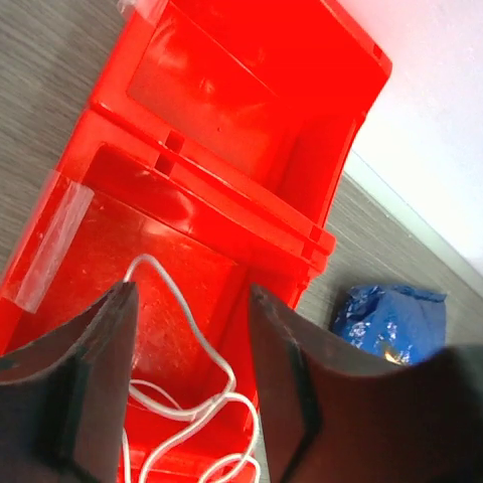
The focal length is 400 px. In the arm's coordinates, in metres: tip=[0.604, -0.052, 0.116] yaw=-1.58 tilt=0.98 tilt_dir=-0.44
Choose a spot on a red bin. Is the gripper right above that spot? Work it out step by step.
Red bin: at (209, 111)
Where the gripper would land: (109, 273)
Offset right in the picture ≈ 0.065 m
Offset up in the picture ≈ 0.102 m
Picture right, in the arm's axes = (cos(yaw), sin(yaw)) = (cos(-1.58), sin(-1.58)) = (-0.009, -1.000)
Picture up, in the arm's axes = (-sin(yaw), cos(yaw)) = (1.000, -0.009)
Move = offset right · picture right + offset up · picture up = 0.065 · (-0.009, -1.000) + 0.102 · (1.000, -0.009) = (0.101, -0.066) m
New position = tip + move = (0.604, -0.052) + (0.101, -0.066) = (0.705, -0.118) m
Length of the move = √(0.101² + (-0.066)²) = 0.121 m
Lined up (within 0.02 m)? 0.121 ≥ 0.02, so no
